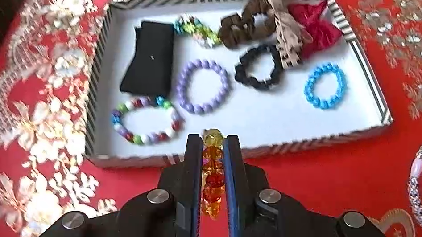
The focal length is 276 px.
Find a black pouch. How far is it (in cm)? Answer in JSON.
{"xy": [149, 58], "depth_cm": 31.8}
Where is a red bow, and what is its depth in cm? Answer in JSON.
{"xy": [317, 31], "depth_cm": 35.4}
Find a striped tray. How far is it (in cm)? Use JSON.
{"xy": [371, 131], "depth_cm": 26.6}
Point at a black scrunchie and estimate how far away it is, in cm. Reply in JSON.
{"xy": [259, 67], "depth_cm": 34.5}
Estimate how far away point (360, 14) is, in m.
0.411
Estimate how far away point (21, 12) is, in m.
0.408
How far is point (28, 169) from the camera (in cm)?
26.6
